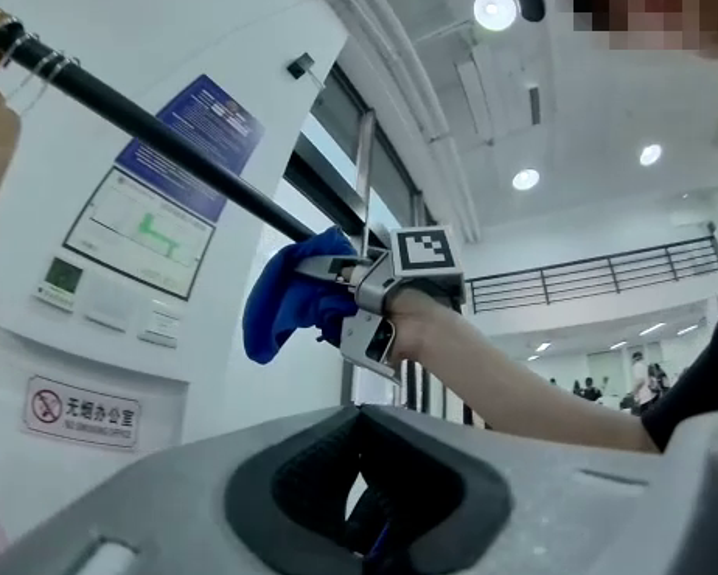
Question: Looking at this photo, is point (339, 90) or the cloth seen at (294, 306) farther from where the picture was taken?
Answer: Point (339, 90) sits farther back.

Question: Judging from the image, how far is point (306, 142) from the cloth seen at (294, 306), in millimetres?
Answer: Roughly 1450 mm in a straight line.

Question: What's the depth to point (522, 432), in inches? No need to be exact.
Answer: The depth is 6 in.

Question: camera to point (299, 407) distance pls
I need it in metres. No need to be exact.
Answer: Roughly 1.09 m from the viewpoint.

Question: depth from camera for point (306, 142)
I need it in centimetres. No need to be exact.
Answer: It's roughly 134 cm from the lens.

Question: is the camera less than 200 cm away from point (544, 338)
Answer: no

